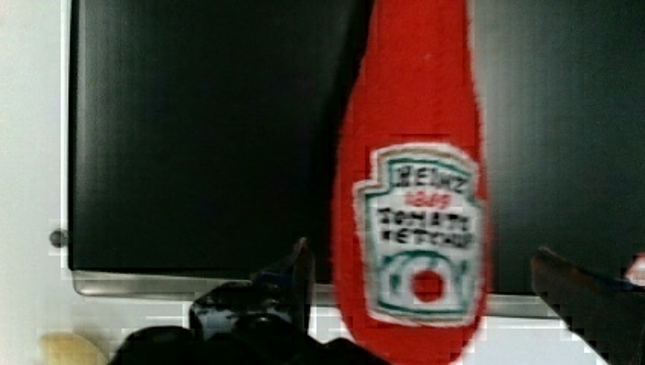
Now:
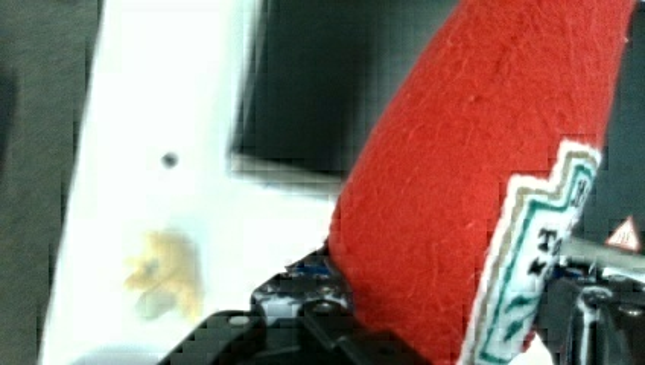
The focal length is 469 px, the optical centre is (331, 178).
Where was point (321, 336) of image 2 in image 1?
on the gripper
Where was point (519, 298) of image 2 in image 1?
moved
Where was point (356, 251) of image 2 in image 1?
moved
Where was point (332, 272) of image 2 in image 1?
on the gripper
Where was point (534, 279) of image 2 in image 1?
moved
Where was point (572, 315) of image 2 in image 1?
on the gripper
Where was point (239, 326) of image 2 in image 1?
on the gripper
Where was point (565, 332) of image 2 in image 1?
on the gripper
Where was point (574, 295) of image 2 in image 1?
on the gripper
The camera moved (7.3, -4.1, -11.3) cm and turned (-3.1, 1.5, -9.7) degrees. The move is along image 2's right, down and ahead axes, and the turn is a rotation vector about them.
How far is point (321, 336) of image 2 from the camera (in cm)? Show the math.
Match in image 1: it moves with the camera, so can't triangulate
Estimated depth: about 9.8 cm
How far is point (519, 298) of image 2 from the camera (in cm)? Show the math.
Match in image 1: it moved, so can't triangulate
Estimated depth: about 12.6 cm
